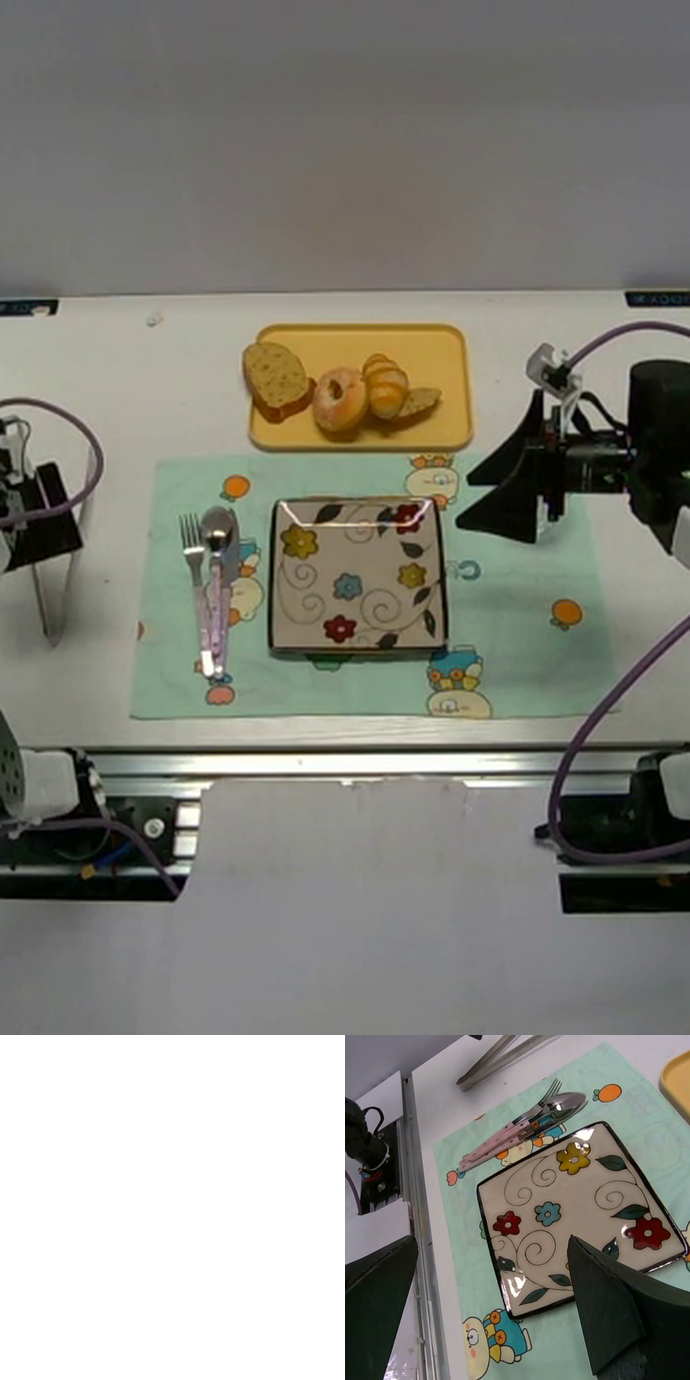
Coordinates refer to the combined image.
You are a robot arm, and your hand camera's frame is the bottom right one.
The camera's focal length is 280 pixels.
(1) What's the fingertip-to-target distance if the target is the plate seen at (493, 1243)? Tell me briefly.
Solution: Close to 23.6 centimetres.
